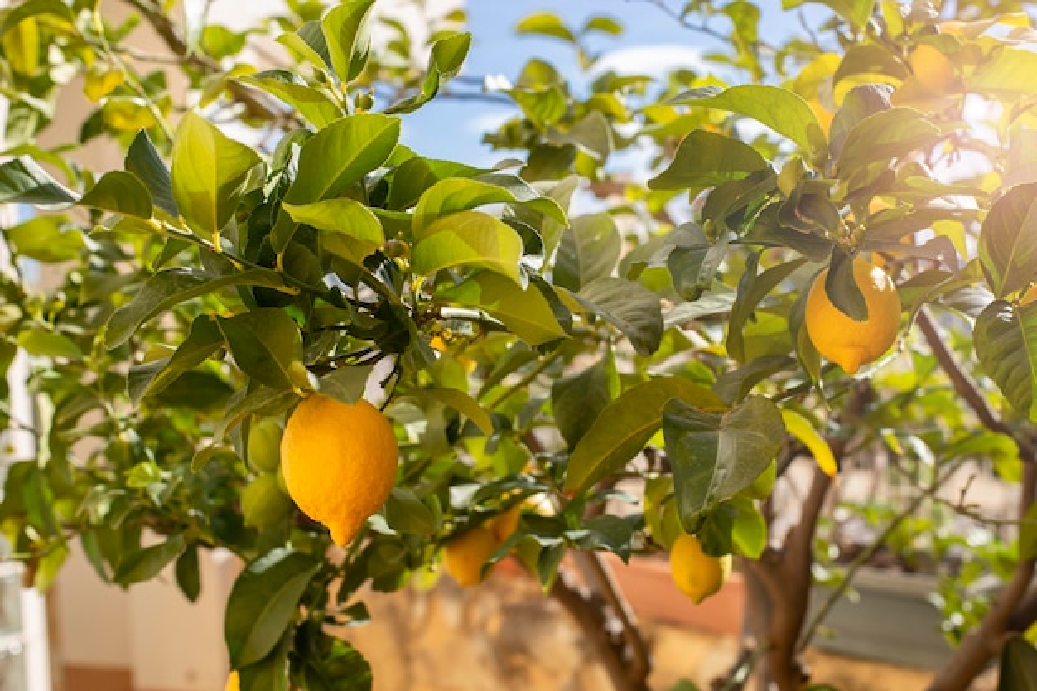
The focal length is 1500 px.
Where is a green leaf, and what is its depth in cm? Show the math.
Position in the image: (174, 295)
Edges: (108, 320), (275, 272)
Size in the image = sqrt((275 - 108)^2 + (320 - 272)^2) = 174 px
Real size ≈ 10.4 cm
Depth = focal length * real size / size in the image = 1500 * 10.4 / 174 = 89.7 cm
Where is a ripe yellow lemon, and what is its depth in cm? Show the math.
Position in the image: (338, 463)
Edges: (330, 398), (348, 541)
Size in the image = sqrt((348 - 330)^2 + (541 - 398)^2) = 144 px
Real size ≈ 8.6 cm
Depth = focal length * real size / size in the image = 1500 * 8.6 / 144 = 89.6 cm
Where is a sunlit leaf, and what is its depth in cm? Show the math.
Position in the image: (630, 428)
Edges: (565, 476), (694, 383)
Size in the image = sqrt((694 - 565)^2 + (476 - 383)^2) = 159 px
Real size ≈ 10.6 cm
Depth = focal length * real size / size in the image = 1500 * 10.6 / 159 = 100.0 cm
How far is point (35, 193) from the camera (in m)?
0.888
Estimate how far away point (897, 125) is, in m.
0.910
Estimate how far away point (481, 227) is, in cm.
83.8
